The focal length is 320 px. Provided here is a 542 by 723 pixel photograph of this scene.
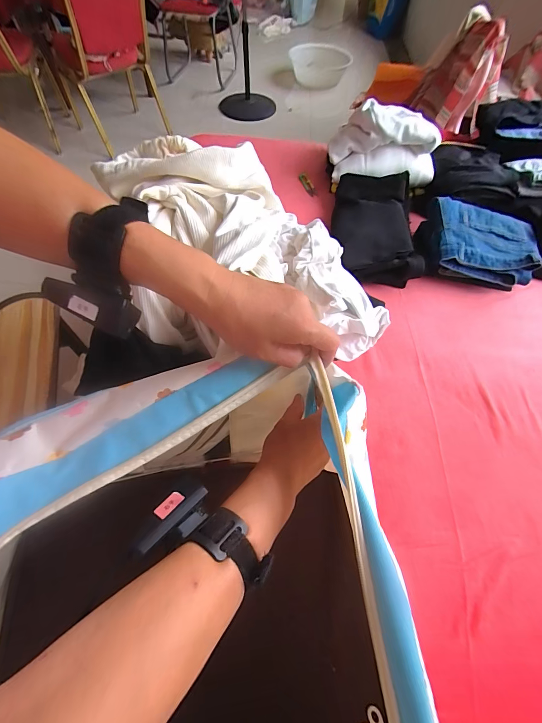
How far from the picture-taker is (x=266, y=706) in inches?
16.94

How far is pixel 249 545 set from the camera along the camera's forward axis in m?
0.246

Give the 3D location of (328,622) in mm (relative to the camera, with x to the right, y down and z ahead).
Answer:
(84, 384, 478)

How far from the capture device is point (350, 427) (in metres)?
0.305

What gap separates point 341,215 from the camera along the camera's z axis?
88.1 cm

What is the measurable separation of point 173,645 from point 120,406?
190 millimetres

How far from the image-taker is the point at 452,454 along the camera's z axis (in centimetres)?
58.6

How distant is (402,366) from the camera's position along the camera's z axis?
2.178ft

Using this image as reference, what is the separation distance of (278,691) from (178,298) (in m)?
0.535

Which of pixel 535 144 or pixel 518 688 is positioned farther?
pixel 535 144

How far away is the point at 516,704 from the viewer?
0.424 meters

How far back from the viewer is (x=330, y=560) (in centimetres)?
52.6

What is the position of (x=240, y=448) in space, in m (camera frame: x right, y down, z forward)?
(-0.047, 0.137, 0.508)

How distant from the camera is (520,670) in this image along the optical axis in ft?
1.435

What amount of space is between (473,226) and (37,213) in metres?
0.874

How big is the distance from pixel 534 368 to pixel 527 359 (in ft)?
0.080

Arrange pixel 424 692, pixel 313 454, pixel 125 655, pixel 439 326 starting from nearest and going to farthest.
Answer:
pixel 125 655, pixel 424 692, pixel 313 454, pixel 439 326

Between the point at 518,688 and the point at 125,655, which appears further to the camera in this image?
the point at 518,688

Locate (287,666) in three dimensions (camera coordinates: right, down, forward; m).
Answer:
(0.023, 0.428, 0.457)

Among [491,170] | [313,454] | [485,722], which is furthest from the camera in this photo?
[491,170]

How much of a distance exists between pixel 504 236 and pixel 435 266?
0.571 ft

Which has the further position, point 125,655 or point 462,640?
point 462,640

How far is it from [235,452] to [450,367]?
1.560 ft
